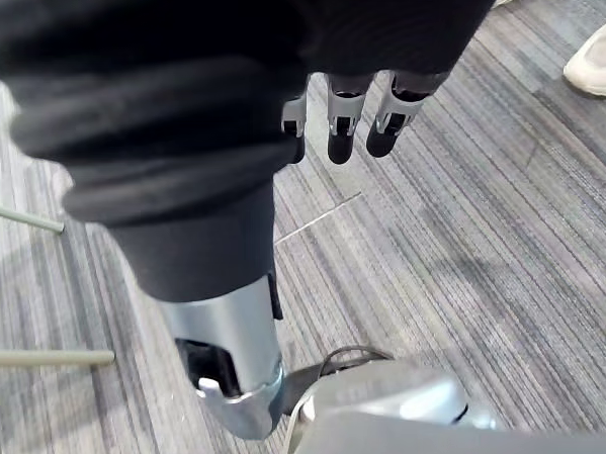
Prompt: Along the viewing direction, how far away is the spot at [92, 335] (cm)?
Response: Maybe 63.7 centimetres.

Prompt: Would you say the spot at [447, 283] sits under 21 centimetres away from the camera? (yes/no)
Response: no

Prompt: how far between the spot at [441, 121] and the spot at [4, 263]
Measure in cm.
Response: They're about 111.0 centimetres apart.

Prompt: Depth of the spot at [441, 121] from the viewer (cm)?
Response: Depth: 56.3 centimetres.

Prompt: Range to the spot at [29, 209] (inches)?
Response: That's 30.8 inches.

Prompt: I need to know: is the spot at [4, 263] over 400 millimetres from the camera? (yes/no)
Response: yes

